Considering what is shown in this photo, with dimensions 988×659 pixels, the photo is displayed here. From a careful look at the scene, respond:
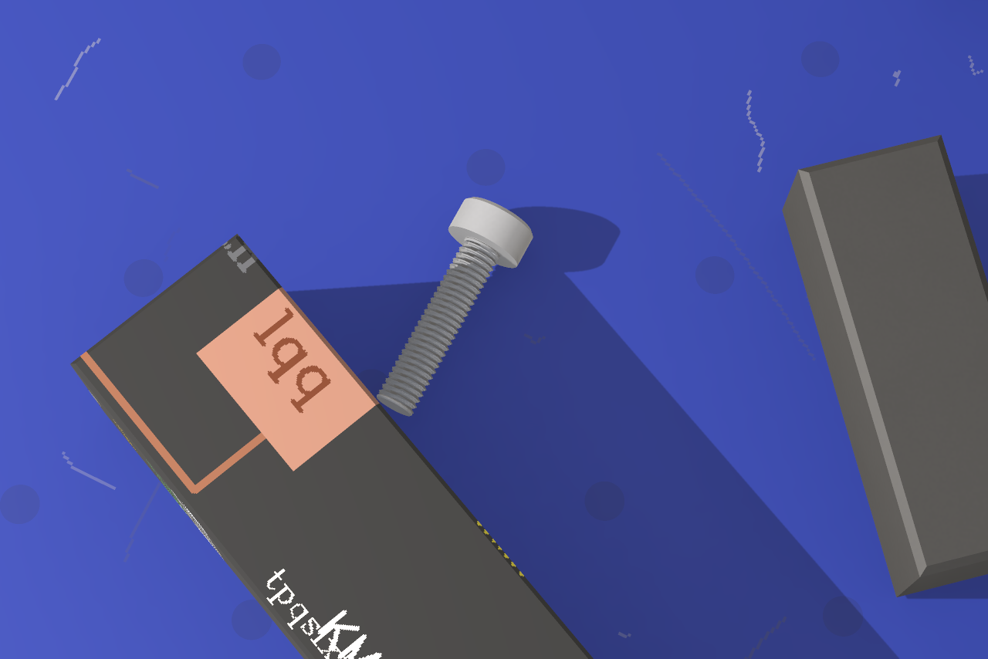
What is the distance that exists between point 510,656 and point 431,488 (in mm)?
32

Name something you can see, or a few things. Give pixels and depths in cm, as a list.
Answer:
- block (904, 348): 45.1 cm

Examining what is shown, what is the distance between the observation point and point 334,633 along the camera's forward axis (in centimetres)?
42.4

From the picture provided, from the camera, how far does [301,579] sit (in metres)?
0.427

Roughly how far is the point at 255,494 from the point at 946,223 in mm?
137

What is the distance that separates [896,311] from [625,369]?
5.6cm

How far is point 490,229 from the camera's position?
18.51 inches

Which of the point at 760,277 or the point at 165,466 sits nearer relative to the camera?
the point at 165,466

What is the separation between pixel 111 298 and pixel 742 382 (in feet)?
0.406

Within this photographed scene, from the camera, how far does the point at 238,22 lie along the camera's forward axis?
0.496m

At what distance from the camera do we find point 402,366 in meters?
0.469

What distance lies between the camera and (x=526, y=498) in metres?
0.473

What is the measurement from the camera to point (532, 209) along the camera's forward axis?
1.598ft

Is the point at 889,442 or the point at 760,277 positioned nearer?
the point at 889,442

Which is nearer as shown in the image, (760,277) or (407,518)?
(407,518)

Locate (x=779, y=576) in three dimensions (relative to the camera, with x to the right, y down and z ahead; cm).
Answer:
(5.4, 4.7, 46.9)

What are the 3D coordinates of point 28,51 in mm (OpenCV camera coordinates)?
(-93, -56, 495)

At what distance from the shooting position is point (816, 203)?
458 millimetres
